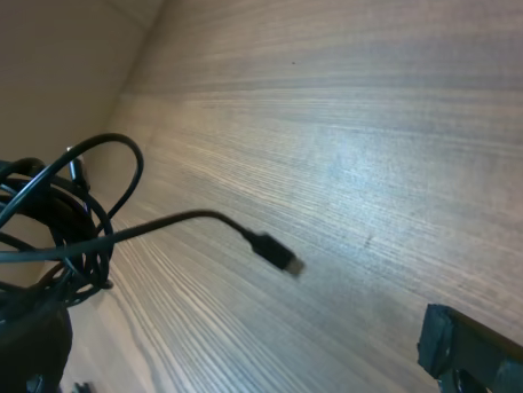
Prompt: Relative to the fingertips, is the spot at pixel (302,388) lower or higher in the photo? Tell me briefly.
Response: In the photo, the spot at pixel (302,388) appears lower than the fingertips.

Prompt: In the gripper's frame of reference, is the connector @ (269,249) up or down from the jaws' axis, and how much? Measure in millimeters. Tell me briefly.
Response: Go 150 millimetres down.

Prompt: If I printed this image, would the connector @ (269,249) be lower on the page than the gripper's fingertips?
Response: No.

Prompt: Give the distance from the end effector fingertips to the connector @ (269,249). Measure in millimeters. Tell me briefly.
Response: My estimate: 295 millimetres.

